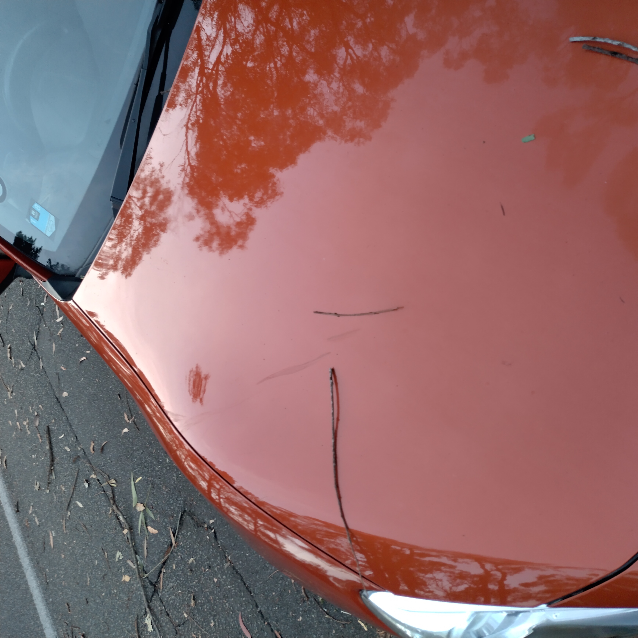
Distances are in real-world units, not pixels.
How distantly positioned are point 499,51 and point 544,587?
1540 millimetres

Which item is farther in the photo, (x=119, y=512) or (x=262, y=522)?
(x=119, y=512)

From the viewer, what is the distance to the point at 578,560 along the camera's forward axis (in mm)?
1148

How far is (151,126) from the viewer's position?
65.0 inches

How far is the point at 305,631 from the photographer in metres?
2.01

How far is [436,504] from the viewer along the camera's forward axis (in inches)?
48.3

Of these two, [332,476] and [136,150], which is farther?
[136,150]

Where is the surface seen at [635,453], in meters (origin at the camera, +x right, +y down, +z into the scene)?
(0.82, 0.35, 1.17)

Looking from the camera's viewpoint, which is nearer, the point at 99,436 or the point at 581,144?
the point at 581,144

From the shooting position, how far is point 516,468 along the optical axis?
1207 millimetres

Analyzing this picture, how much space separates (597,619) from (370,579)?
23.7 inches

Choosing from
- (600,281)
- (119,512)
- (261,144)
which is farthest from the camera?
(119,512)

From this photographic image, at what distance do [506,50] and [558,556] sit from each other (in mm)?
1457

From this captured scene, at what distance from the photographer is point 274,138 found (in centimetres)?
151

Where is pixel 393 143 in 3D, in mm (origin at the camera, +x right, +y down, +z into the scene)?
(236, -555, 1436)

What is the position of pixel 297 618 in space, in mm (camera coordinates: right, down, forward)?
(-98, 1340, 2033)

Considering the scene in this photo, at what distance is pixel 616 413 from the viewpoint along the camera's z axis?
3.94 feet

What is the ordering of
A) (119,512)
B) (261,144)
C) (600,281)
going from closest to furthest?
(600,281) < (261,144) < (119,512)

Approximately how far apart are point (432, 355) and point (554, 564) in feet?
1.99

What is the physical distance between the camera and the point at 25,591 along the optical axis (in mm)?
2551

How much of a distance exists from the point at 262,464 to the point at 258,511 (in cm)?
14

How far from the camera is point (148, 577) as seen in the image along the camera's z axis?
2312 mm

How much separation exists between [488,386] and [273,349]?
63cm
